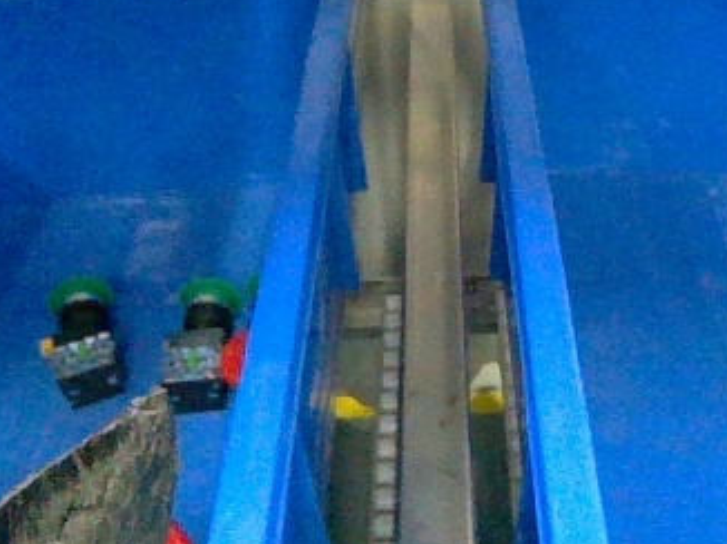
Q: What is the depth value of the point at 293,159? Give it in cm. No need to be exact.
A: 43 cm
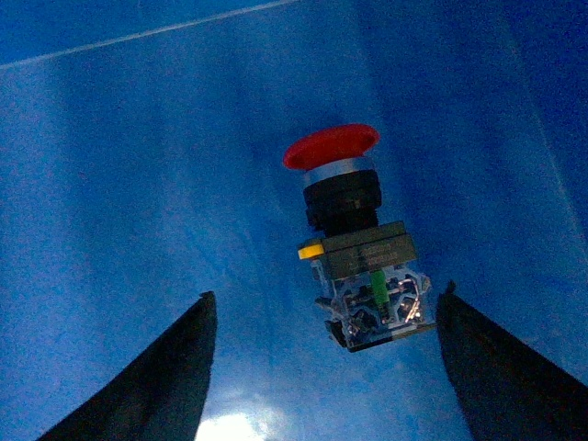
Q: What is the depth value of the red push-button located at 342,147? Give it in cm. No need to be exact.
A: 15 cm
